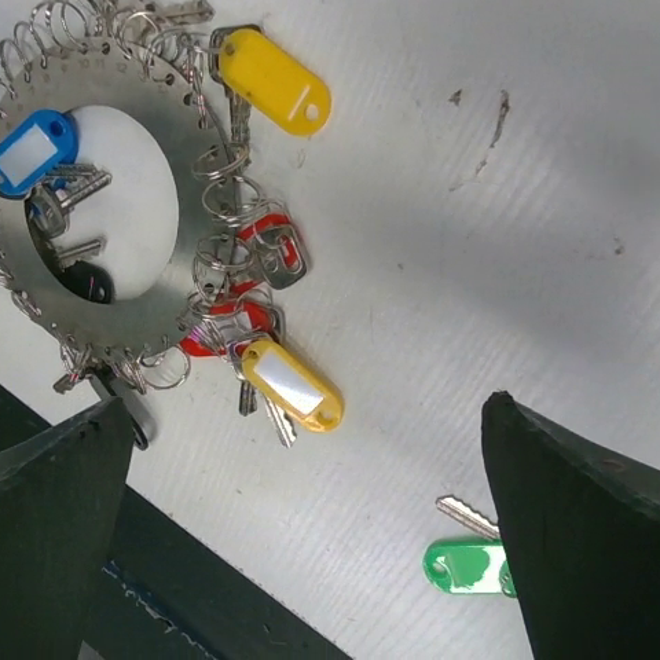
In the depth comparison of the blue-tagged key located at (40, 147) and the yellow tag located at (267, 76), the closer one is the yellow tag.
